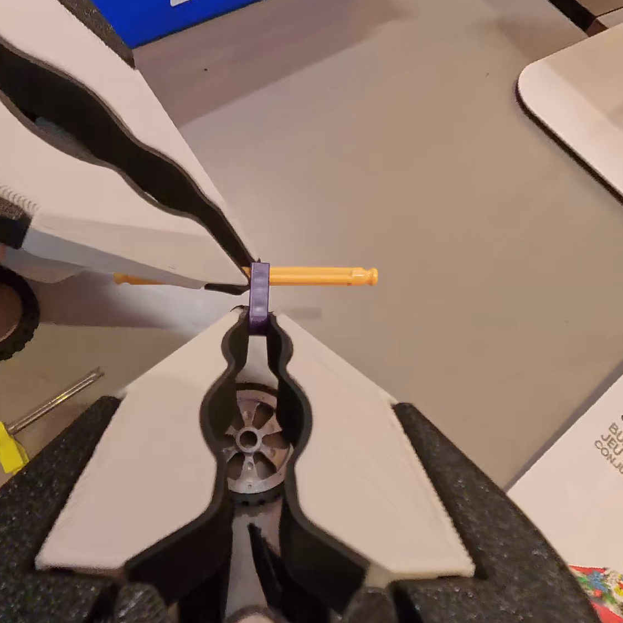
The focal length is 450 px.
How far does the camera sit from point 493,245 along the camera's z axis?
0.768 feet

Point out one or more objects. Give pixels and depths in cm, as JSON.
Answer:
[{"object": "yellow connector", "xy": [9, 449], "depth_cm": 13.7}]

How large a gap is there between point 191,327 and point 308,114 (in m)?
0.139

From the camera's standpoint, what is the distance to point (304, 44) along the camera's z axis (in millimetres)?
278

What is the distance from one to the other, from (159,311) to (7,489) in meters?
0.121

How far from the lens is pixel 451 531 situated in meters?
0.068

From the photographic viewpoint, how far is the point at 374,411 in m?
0.092

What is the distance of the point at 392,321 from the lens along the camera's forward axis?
0.202m

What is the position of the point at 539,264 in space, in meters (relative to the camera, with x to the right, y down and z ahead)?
(0.107, -0.020, 0.233)

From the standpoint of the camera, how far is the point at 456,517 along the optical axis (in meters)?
0.070

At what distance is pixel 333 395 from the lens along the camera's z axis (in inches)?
3.76

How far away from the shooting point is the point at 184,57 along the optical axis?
0.836ft

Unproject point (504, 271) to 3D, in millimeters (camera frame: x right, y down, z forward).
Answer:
(89, -17, 228)

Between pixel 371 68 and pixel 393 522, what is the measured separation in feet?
0.891
